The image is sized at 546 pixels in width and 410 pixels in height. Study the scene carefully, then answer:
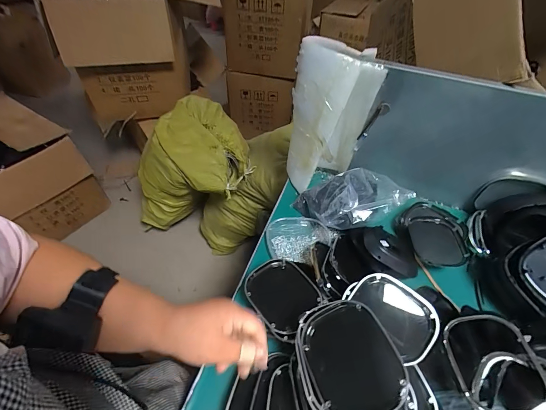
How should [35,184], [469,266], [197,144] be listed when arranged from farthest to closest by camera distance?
1. [35,184]
2. [197,144]
3. [469,266]

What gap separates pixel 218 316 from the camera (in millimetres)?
326

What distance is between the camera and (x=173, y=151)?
1.19 metres

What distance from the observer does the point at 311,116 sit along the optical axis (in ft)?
2.17

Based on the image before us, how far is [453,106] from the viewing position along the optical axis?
580 mm

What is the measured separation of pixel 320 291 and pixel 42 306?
42.4cm

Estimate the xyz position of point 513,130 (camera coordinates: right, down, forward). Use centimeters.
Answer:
(49.4, -15.3, 58.4)

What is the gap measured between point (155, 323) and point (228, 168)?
0.87 m

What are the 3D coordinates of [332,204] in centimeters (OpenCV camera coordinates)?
(13.0, -0.2, 61.7)

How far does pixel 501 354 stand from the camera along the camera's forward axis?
0.43 metres

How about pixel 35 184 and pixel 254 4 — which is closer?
pixel 254 4

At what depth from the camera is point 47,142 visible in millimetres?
1531

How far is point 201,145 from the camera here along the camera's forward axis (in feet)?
3.76

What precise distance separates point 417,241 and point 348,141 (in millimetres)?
287

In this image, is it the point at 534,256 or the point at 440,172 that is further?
the point at 440,172

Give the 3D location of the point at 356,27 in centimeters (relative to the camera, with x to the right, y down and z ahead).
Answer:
(36.2, -77.2, 123.5)

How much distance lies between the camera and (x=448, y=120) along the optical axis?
60.7 centimetres

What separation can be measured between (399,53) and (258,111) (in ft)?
4.38

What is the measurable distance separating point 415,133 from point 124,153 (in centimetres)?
185.1

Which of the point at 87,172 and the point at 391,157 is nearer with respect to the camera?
the point at 391,157

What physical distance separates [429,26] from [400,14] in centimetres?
9.2

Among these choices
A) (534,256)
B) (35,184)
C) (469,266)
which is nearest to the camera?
(534,256)

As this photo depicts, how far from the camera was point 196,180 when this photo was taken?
3.628 ft
